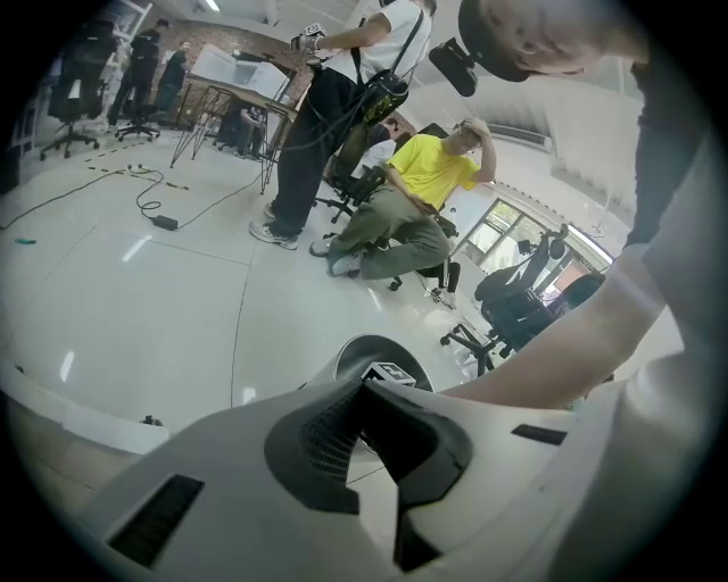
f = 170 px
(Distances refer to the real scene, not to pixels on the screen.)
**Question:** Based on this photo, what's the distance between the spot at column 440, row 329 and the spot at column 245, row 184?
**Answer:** 2120 millimeters

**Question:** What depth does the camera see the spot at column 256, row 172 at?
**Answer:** 1654 millimeters

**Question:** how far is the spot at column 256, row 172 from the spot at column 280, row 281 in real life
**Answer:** 1922 millimeters

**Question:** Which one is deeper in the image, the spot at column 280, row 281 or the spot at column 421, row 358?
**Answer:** the spot at column 421, row 358

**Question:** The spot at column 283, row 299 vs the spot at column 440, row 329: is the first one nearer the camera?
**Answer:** yep

